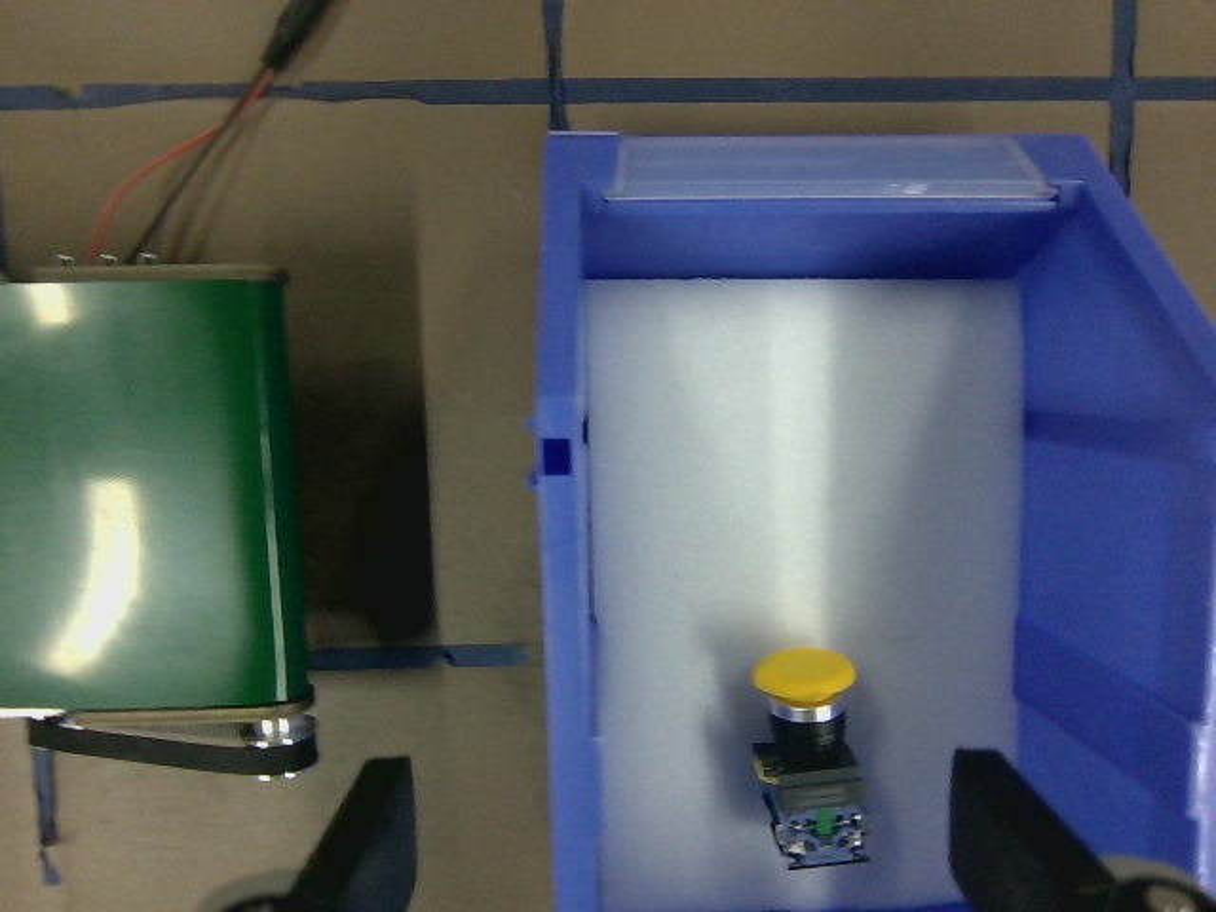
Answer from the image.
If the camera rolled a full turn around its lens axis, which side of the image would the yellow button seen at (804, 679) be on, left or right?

right

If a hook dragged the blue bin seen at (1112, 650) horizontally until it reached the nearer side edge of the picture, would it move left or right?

right

